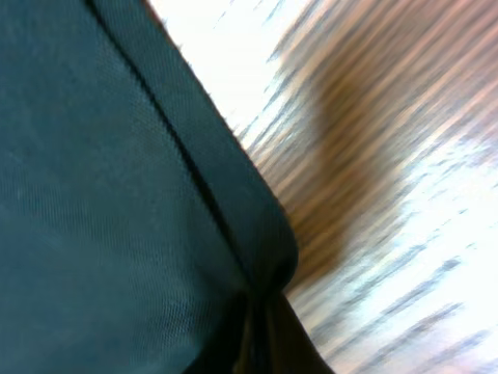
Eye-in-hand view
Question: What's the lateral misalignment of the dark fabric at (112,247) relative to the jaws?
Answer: 4.3 centimeters to the left

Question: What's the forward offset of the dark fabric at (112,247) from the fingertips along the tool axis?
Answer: approximately 1.1 centimeters

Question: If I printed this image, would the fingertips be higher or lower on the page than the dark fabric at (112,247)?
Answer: lower

